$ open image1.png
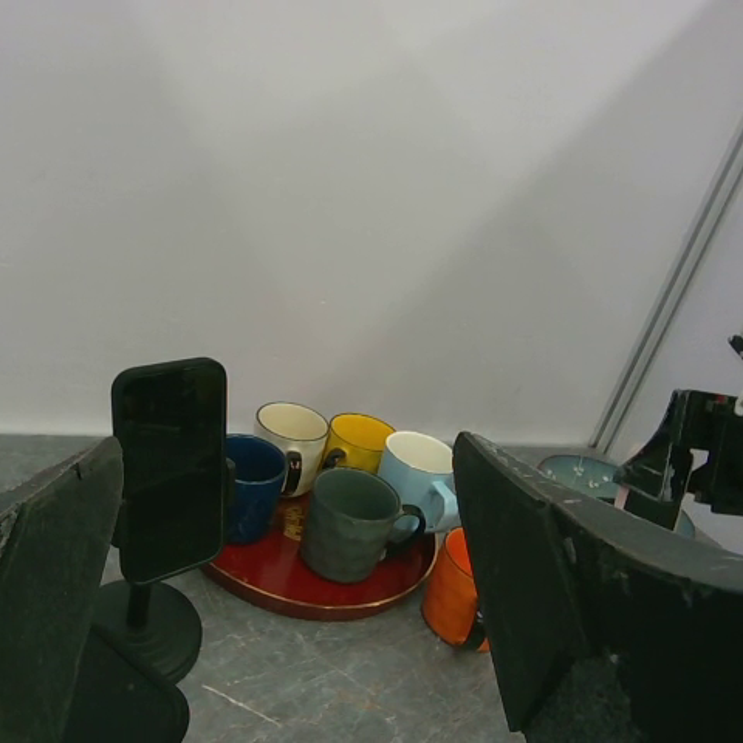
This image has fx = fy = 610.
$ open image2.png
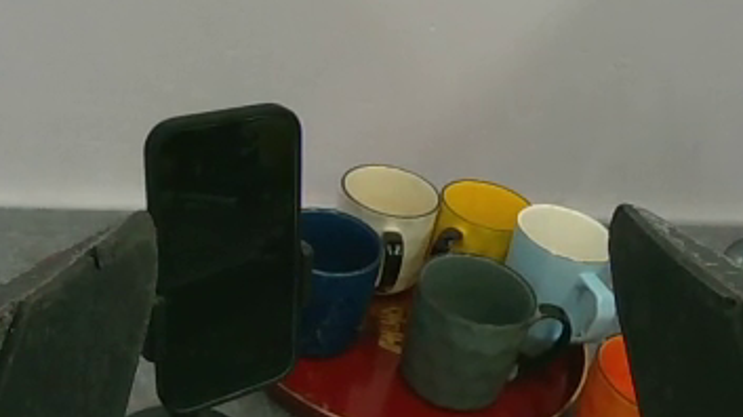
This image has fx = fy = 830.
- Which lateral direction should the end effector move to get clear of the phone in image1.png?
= right
